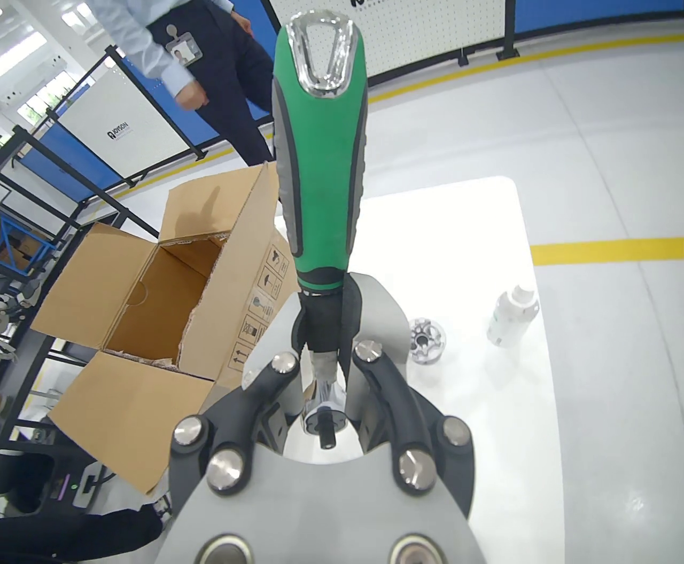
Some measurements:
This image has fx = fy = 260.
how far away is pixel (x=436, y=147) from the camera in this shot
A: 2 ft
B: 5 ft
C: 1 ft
B

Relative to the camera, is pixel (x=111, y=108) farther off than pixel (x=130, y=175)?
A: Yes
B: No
B

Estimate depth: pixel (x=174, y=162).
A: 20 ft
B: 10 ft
B

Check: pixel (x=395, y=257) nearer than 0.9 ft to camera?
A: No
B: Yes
A

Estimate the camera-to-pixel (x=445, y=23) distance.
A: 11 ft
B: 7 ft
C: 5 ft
C

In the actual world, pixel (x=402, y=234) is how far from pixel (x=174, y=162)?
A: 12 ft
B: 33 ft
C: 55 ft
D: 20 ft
A

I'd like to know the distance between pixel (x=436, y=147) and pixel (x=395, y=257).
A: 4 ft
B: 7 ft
A

